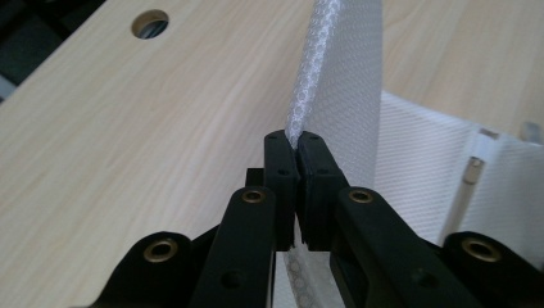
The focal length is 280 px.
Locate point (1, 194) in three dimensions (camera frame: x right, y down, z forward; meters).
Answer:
(-0.270, 0.040, 0.276)

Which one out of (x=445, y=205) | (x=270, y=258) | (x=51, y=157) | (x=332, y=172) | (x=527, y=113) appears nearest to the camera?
(x=270, y=258)

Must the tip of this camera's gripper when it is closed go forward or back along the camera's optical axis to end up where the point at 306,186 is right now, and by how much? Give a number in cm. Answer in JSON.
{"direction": "back", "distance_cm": 2.7}

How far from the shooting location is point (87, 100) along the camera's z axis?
1.018 ft

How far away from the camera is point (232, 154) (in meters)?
0.270

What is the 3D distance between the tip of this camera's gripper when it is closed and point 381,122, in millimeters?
185

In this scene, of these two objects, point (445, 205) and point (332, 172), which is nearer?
point (332, 172)

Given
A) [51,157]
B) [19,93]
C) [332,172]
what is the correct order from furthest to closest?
[19,93], [51,157], [332,172]

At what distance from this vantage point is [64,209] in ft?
0.868

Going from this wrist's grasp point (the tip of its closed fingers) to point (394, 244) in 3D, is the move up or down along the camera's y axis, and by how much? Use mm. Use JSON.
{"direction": "down", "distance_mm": 17}

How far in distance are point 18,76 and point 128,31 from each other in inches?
45.31

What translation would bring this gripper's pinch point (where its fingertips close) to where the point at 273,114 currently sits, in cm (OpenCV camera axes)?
(-0.8, -4.2, 17.1)

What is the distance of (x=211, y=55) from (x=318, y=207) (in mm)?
281

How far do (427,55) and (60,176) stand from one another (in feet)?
1.312

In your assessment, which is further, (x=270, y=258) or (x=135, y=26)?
(x=135, y=26)

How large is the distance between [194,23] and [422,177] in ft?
1.003

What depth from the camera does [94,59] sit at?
331 millimetres

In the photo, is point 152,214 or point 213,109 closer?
point 152,214

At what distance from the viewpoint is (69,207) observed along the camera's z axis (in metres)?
0.265

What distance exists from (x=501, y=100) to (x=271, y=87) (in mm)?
225

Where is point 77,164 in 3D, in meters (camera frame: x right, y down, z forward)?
(-0.198, 0.011, 0.281)

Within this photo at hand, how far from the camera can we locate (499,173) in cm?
24.0

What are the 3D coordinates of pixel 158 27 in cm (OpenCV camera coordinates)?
(-14.6, -16.3, 35.5)

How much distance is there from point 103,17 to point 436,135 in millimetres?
416

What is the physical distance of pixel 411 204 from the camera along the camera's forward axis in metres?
0.236

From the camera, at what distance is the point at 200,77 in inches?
12.13

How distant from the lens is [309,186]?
83 millimetres
